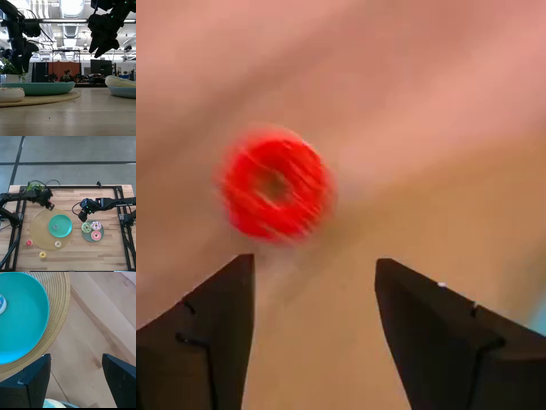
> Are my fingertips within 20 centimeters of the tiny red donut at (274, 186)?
yes
